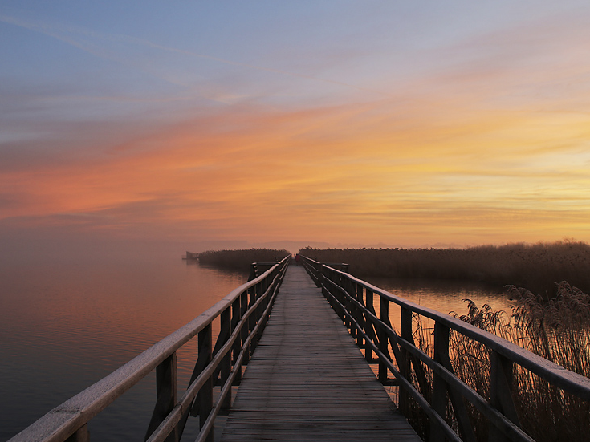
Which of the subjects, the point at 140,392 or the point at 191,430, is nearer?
the point at 191,430

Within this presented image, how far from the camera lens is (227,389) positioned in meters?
4.79

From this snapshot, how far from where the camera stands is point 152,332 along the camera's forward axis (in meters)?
20.1

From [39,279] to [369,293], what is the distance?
63.4m

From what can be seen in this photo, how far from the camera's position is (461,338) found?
8.24 m

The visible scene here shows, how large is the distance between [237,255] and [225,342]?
212 feet

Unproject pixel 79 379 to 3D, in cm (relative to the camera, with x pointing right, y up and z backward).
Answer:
(-599, -442, -1383)

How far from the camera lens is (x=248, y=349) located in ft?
25.4

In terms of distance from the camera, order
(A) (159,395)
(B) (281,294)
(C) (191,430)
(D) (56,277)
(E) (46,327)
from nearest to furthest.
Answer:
(A) (159,395), (C) (191,430), (B) (281,294), (E) (46,327), (D) (56,277)

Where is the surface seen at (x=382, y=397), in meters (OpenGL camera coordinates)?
(1.01, -2.04, -5.59)

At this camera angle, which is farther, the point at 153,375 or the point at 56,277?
the point at 56,277

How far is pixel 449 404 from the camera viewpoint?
19.6ft

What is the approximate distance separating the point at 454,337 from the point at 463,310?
10557 millimetres

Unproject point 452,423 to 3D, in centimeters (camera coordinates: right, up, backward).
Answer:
(191, -246, -585)

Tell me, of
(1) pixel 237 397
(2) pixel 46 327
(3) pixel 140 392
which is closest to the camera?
(1) pixel 237 397

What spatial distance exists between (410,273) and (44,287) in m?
33.9

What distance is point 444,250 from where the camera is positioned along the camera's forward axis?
39.2m

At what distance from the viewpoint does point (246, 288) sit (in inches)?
248

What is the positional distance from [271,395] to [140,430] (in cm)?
507

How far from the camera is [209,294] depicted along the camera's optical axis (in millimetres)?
32795

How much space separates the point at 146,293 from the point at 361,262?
53.3ft

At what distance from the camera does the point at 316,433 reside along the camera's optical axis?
177 inches

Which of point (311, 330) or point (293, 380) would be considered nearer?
point (293, 380)
